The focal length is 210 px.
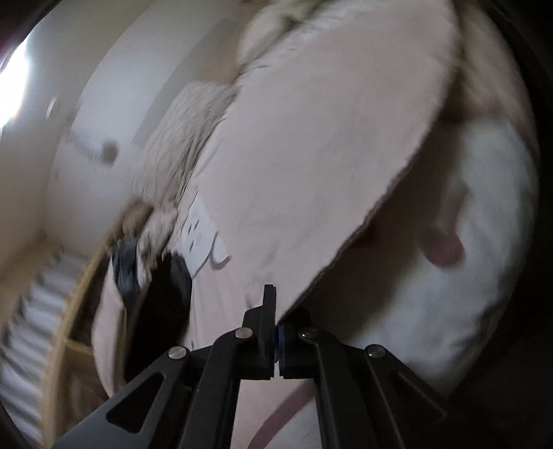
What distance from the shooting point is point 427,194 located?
9.8 cm

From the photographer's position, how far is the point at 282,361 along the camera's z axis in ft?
0.238

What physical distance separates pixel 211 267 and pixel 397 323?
0.846 feet

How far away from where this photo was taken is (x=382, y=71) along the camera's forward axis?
128mm

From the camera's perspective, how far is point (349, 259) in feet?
0.431

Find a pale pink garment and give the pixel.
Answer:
(311,145)

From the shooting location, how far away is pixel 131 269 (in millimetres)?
287

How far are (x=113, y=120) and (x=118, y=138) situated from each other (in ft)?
0.436

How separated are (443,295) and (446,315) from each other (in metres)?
0.010

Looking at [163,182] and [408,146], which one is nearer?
[408,146]

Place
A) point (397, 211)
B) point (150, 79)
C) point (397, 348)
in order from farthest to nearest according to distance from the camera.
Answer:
point (150, 79)
point (397, 211)
point (397, 348)

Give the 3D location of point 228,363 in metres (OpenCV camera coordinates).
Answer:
(-0.016, 0.045, 0.064)

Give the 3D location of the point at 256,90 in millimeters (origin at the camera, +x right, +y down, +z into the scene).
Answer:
(-45, -395, 480)

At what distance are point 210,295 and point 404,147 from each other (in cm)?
26.4

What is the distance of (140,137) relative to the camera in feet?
3.408

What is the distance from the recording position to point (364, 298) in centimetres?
11.5

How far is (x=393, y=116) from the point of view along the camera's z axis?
0.371ft

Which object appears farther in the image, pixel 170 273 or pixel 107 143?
pixel 107 143
